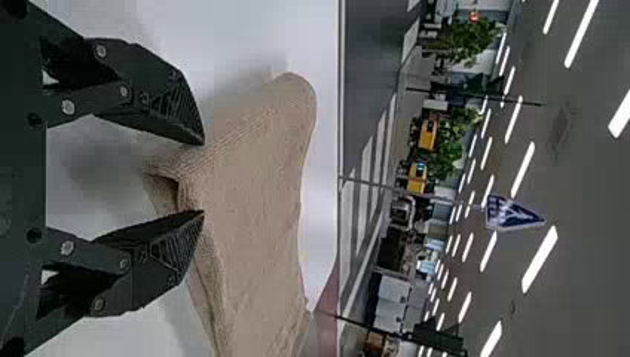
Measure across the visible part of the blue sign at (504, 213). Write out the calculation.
Real size ≈ 43.9 cm
Endpoints: (486, 213), (535, 213)
Size in the image = 535 − 486 = 49 px
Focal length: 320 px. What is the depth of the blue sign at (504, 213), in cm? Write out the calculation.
Depth = focal length × real size ÷ size in the image = 320 × 43.9 ÷ 49 = 286.7 cm
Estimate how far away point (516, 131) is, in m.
7.757
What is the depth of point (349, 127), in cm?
381.7
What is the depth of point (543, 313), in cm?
427.9
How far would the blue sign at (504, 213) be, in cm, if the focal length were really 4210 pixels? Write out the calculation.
Depth = focal length × real size ÷ size in the image = 4210 × 43.9 ÷ 49 = 3771.8 cm
